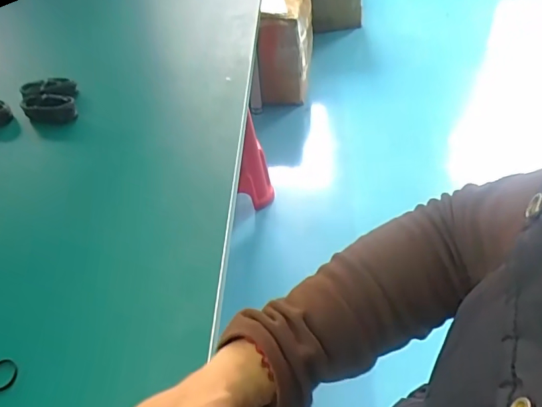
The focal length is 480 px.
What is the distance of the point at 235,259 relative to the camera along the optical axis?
4.637 feet

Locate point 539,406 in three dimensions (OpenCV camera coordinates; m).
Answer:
(0.088, 0.066, 0.157)

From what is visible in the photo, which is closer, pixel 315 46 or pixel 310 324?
pixel 310 324

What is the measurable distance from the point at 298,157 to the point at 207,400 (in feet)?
4.976

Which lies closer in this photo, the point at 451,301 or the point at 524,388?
the point at 524,388

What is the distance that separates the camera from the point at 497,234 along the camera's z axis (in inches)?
11.94

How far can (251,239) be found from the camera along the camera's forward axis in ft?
4.559

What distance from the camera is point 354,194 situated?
57.21 inches

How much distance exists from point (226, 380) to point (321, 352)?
0.061m

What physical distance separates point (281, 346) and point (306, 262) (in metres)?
1.189

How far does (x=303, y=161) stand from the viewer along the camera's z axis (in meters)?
1.777

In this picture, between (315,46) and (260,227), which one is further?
(315,46)

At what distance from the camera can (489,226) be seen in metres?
0.309

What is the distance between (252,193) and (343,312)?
107.8 centimetres

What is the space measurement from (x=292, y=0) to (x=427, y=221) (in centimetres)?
122.6

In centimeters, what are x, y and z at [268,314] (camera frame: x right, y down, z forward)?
(-0.2, 6.9, 30.2)

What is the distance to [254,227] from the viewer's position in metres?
1.377

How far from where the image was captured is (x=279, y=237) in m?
1.400

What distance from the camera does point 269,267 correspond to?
144.7 centimetres

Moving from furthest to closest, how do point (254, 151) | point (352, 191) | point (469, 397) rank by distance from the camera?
point (352, 191) → point (254, 151) → point (469, 397)

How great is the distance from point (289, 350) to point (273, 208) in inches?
43.09

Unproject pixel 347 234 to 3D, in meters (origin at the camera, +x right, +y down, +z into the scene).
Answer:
(0.233, 0.094, 1.470)

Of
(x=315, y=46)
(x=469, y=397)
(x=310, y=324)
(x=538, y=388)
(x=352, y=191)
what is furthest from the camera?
(x=315, y=46)
